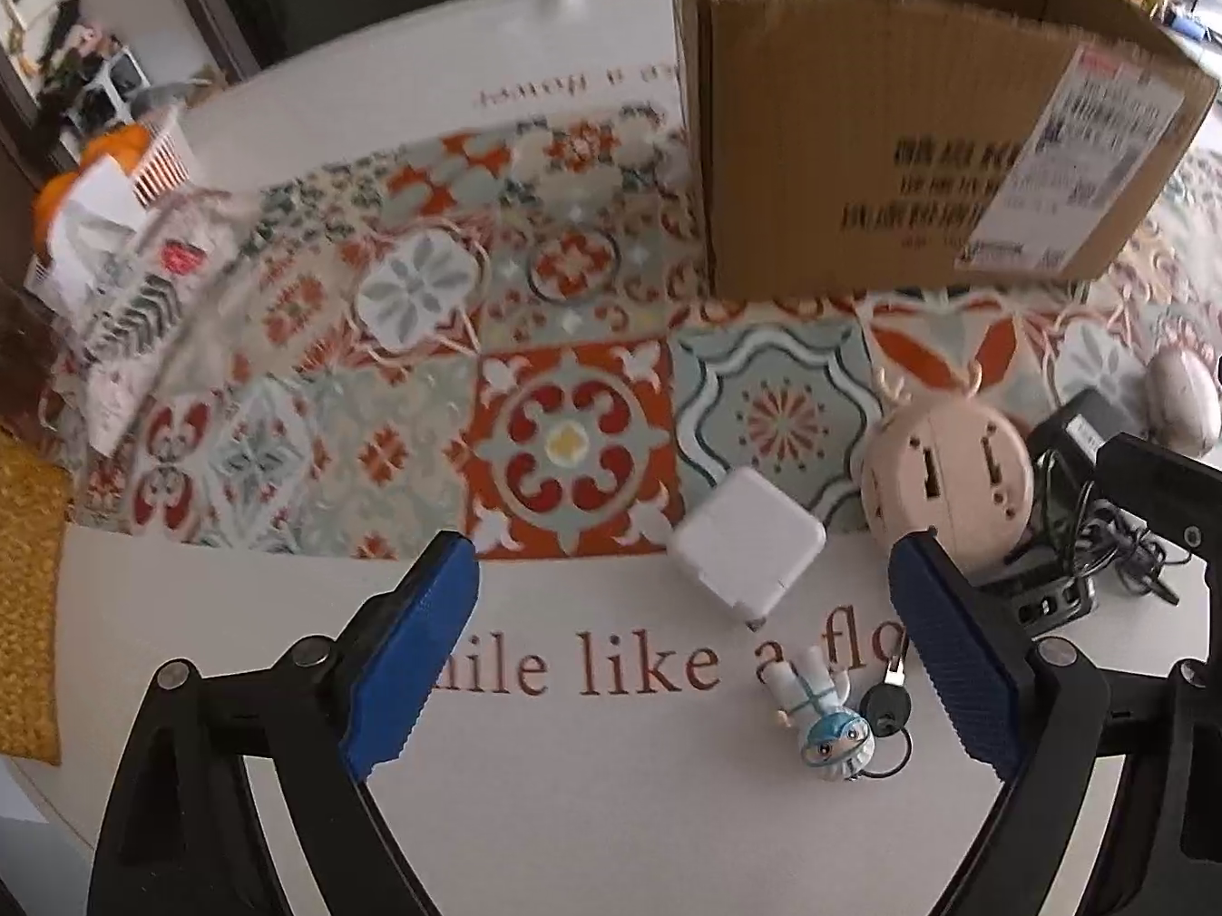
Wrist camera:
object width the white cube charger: 4 cm
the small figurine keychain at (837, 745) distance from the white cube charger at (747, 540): 8 cm
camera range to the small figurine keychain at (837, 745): 15 cm
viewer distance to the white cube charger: 19 cm
